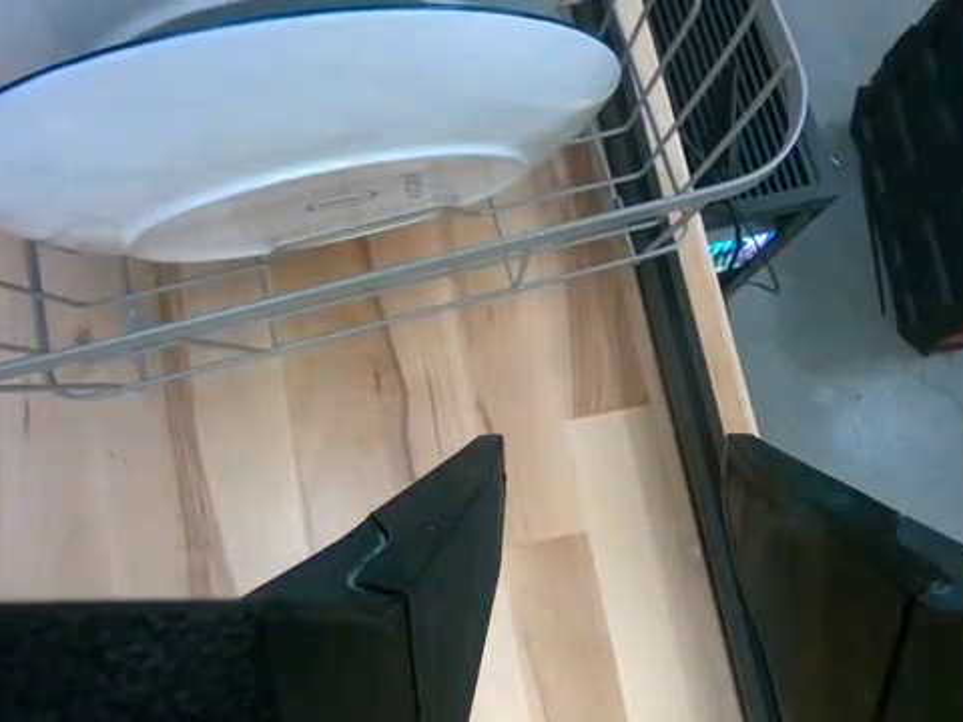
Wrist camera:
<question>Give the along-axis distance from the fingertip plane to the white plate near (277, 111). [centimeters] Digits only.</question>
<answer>6.8</answer>
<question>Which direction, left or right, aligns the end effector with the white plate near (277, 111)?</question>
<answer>left</answer>
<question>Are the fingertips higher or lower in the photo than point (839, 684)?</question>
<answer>higher</answer>
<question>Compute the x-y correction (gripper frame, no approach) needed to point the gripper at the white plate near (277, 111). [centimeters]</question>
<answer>left: 8.0 and up: 5.6</answer>
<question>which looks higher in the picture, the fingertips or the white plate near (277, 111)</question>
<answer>the white plate near (277, 111)</answer>
